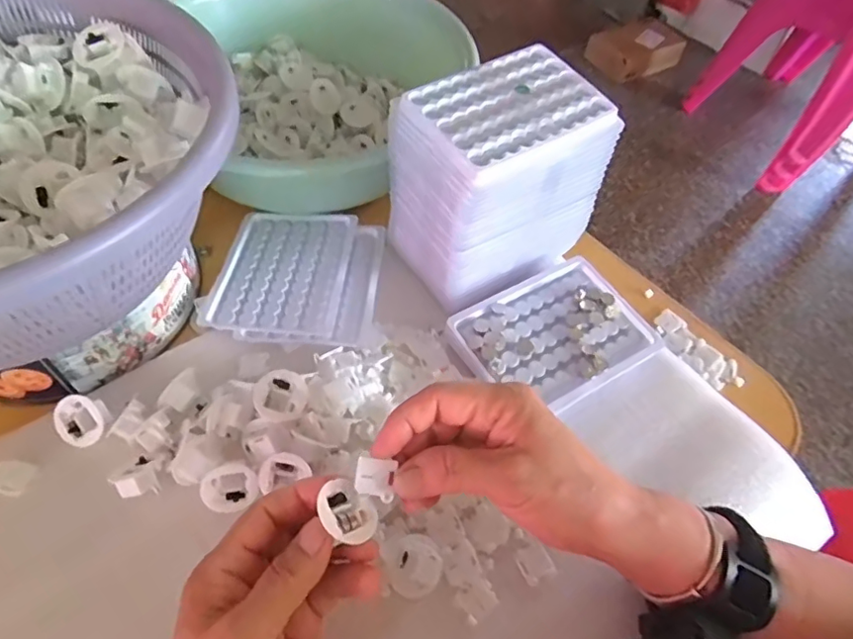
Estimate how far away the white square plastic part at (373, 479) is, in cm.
27.6
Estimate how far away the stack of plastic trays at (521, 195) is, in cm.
41.4
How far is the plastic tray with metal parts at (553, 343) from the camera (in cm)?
40.6
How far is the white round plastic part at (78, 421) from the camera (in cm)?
35.8
